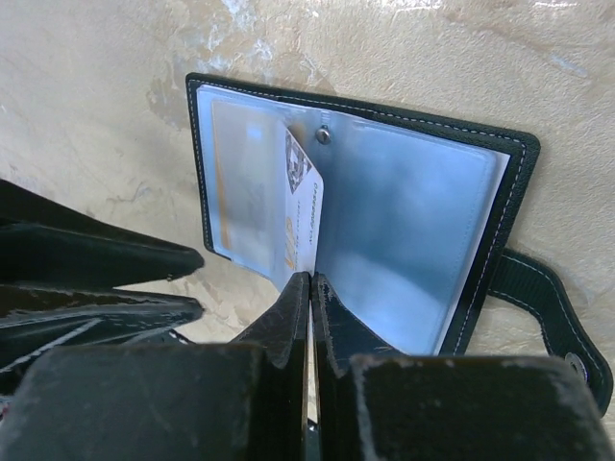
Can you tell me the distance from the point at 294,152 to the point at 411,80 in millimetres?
50

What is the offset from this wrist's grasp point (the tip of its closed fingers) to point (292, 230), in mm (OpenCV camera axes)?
(-8, -20, 7)

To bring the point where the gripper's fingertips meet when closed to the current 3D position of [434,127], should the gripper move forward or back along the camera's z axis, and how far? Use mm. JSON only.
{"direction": "back", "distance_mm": 18}

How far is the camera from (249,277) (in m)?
0.23

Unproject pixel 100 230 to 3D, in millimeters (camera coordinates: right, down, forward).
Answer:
(-81, -2, 142)

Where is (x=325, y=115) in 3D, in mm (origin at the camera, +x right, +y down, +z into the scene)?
(4, -49, 152)

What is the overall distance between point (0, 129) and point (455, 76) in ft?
1.36

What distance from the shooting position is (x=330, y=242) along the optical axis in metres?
0.17

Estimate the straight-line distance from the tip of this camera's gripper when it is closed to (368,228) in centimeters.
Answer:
3.3

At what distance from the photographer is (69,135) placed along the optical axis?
0.937 feet

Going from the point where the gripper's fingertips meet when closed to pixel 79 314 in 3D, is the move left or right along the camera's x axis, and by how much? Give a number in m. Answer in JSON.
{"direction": "left", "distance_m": 0.079}

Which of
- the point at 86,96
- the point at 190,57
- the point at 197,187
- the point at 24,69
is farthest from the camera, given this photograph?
the point at 24,69

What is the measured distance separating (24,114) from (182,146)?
7.90 inches

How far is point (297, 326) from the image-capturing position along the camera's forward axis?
91 millimetres

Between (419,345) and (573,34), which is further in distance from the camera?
(419,345)

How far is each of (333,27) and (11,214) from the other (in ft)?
0.43

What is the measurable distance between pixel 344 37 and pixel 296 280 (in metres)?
0.09

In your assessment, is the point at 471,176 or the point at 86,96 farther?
the point at 86,96

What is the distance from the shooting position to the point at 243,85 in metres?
0.17

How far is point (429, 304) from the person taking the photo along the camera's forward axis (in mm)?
155

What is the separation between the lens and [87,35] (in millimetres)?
226

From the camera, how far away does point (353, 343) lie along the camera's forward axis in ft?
0.26

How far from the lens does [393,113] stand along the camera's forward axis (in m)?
0.14

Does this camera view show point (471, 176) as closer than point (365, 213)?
Yes

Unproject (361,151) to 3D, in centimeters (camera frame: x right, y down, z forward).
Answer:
(1.8, -3.3, 14.8)

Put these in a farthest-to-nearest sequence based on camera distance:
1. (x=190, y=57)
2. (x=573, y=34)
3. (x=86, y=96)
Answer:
(x=86, y=96) > (x=190, y=57) > (x=573, y=34)
